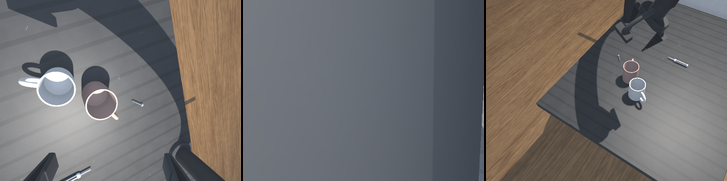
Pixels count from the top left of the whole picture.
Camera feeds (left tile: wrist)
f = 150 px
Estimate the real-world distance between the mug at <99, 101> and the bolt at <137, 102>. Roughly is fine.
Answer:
12 centimetres.
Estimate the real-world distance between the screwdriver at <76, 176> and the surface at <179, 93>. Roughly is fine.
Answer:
41 centimetres.
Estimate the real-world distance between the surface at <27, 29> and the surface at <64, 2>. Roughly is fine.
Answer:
10 centimetres.
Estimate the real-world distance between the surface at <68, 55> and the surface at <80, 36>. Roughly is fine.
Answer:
6 centimetres.
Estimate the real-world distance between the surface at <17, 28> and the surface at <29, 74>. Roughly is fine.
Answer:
10 centimetres.
